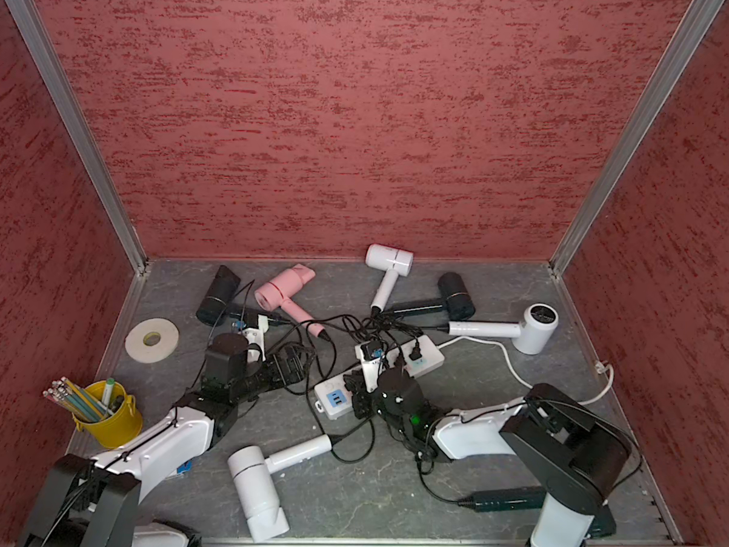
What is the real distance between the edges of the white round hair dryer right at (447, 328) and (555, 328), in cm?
23.3
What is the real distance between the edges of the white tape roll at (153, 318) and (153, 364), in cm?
12.6
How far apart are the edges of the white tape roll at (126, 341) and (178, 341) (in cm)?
12.2
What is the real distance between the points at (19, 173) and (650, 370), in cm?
129.1
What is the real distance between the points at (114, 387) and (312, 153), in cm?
64.8
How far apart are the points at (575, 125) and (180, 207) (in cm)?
94.3
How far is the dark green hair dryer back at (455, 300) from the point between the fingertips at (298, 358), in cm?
44.4
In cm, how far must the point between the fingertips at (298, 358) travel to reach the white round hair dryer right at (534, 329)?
53.4
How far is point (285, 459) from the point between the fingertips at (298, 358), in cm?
19.3
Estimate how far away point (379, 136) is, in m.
0.965
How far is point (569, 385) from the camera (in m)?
0.999
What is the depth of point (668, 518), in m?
0.867
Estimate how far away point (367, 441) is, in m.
0.908
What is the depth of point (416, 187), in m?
1.067
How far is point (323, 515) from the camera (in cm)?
81.9
